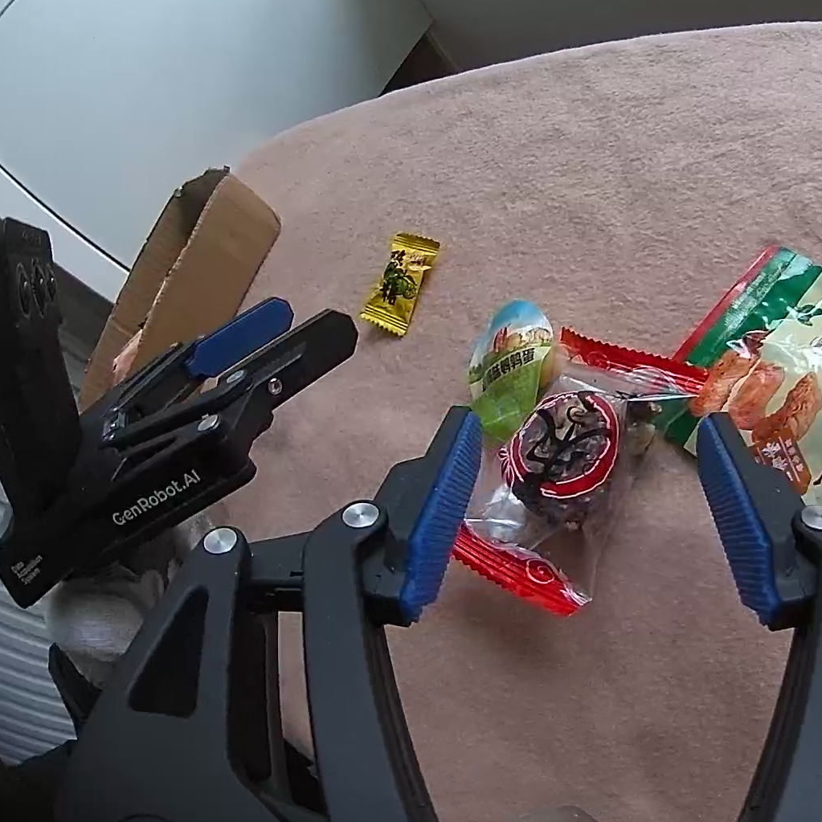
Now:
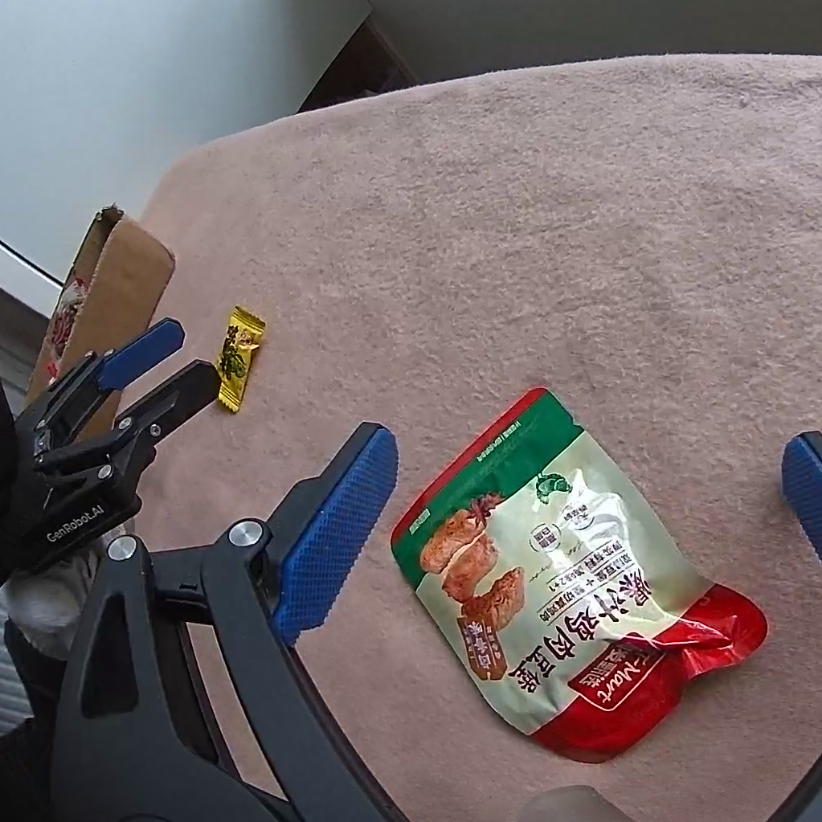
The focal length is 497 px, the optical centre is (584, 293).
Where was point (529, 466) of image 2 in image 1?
[784, 303]
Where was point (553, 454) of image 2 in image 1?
[802, 290]
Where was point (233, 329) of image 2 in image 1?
[398, 253]
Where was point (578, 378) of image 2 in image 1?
[805, 235]
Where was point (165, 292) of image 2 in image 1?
[270, 254]
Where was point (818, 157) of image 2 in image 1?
out of view
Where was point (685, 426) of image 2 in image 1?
out of view
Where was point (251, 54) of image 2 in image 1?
[323, 54]
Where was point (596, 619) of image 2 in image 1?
out of view
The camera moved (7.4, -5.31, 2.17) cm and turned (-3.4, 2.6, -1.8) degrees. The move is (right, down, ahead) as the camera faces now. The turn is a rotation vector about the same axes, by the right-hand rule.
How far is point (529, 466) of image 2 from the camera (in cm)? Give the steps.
In image 1: (784, 303)
Lens distortion: too large to triangulate
Estimated depth ≈ 13.3 cm
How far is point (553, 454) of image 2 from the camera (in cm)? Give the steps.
In image 1: (802, 290)
Lens distortion: too large to triangulate
Estimated depth ≈ 13.4 cm
